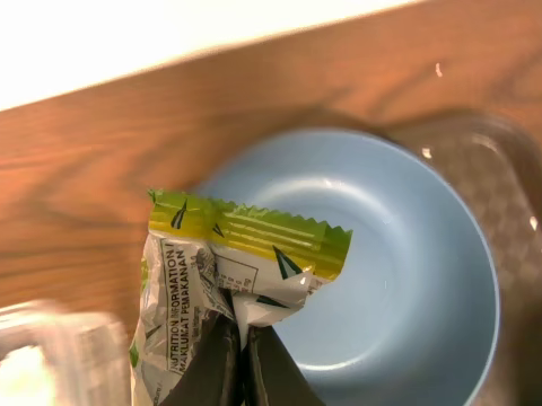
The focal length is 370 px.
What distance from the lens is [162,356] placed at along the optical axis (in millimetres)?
91

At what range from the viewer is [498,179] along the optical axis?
29.0cm

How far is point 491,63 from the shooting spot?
12.35 inches

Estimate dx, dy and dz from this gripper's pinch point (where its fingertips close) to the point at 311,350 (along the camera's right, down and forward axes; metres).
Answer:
(0.037, 0.070, 0.167)

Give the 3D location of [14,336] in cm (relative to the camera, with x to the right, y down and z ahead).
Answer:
(-19.8, 10.3, 26.4)

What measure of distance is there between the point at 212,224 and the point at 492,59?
0.326 meters

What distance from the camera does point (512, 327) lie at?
0.268 m

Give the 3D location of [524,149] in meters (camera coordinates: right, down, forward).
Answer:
(0.191, -0.041, 0.294)

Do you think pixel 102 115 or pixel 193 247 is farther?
pixel 102 115

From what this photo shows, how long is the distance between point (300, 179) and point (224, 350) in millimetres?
208

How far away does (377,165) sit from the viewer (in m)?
0.255

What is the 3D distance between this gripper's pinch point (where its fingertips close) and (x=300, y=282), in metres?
0.028

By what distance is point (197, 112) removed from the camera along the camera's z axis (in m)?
0.306

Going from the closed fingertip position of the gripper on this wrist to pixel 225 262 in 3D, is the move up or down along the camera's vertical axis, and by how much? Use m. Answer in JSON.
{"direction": "up", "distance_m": 0.021}

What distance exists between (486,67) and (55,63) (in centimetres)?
35.2

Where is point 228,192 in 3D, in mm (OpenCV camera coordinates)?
(-30, -7, 253)

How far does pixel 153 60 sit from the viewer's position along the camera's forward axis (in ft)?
1.031

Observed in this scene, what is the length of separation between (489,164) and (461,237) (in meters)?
0.087

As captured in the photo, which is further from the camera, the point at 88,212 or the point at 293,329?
the point at 88,212

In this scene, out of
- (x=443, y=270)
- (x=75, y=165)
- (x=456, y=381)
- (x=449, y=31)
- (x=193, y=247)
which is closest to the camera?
(x=193, y=247)

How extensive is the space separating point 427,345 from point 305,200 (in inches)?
4.97

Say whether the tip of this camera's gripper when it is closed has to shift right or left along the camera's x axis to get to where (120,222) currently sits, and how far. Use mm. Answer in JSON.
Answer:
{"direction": "left", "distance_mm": 112}

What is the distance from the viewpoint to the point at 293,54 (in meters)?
0.317

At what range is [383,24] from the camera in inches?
12.71

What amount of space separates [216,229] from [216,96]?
25.0 cm

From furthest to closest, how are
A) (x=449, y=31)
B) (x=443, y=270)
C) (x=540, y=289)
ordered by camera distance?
1. (x=449, y=31)
2. (x=540, y=289)
3. (x=443, y=270)
